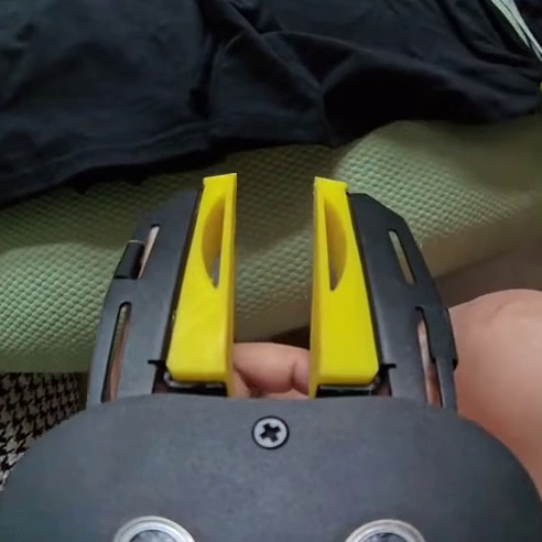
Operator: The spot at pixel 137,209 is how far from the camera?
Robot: about 21.2 centimetres
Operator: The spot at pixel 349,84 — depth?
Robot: about 20.2 centimetres
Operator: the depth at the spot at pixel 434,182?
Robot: about 22.6 centimetres
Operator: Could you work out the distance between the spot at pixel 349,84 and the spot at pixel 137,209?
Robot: about 18.9 centimetres
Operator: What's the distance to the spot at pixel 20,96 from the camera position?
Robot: about 16.7 centimetres
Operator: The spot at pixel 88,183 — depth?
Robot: about 19.8 centimetres
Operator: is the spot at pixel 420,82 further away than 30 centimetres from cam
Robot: no
